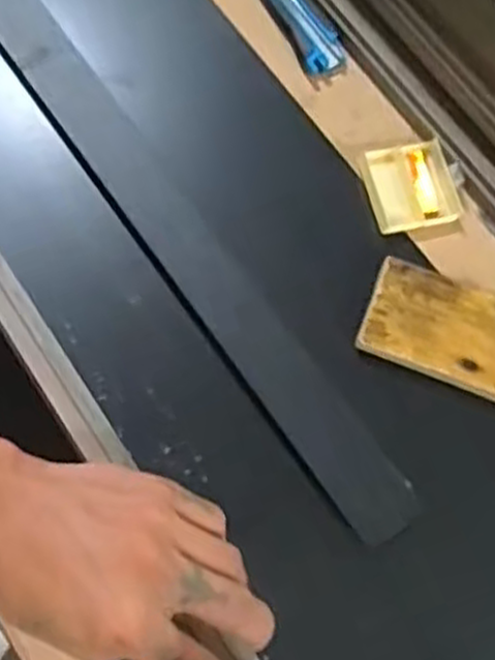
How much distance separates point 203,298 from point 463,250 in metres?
0.214

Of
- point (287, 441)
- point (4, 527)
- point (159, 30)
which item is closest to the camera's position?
point (4, 527)

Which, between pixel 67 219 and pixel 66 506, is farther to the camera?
pixel 67 219

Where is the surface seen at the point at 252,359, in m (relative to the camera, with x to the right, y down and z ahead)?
(0.004, 0.022, 0.607)

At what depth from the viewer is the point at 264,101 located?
0.671 meters

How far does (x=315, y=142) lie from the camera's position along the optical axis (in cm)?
66.5

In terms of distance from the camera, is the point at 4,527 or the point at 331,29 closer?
the point at 4,527

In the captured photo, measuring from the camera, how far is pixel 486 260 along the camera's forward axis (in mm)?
642

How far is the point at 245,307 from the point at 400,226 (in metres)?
0.142

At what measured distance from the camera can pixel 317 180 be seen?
65.7cm

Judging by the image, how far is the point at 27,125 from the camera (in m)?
0.664

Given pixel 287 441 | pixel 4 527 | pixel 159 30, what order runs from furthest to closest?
1. pixel 159 30
2. pixel 287 441
3. pixel 4 527

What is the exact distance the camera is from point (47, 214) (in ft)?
2.158

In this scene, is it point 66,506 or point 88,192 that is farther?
point 88,192

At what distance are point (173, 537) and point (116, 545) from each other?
2.4cm

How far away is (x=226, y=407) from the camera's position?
1.974ft

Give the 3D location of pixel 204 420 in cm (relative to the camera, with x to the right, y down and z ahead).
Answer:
(-3.3, 6.8, 60.1)

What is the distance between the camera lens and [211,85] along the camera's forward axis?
673mm

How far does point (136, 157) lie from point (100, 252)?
8.3 centimetres

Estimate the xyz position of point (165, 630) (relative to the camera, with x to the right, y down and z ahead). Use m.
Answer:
(-0.033, 0.120, 0.323)

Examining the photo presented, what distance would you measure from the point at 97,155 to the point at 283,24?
0.682 ft

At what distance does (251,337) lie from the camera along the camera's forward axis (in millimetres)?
613

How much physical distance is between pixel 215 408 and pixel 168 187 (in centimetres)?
18.6
